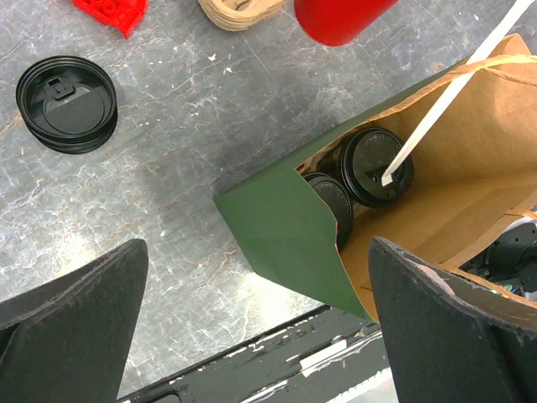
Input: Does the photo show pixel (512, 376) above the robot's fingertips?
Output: no
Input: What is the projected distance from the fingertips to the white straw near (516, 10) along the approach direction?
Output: 15.5 centimeters
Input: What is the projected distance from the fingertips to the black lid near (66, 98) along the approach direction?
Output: 24.9 centimeters
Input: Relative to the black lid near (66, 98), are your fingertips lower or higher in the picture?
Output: lower
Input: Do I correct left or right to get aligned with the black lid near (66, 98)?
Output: left
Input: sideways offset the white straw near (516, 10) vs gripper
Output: right: 15.9 centimeters
